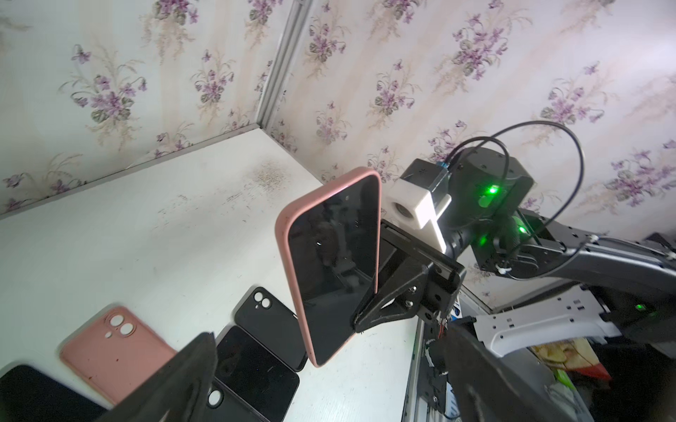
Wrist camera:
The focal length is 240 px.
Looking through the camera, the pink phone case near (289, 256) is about 123 mm away.
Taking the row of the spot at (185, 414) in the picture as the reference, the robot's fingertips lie above it.
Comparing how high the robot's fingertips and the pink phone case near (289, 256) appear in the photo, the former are lower.
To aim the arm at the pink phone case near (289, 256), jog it 23 mm to the left and 12 mm up.
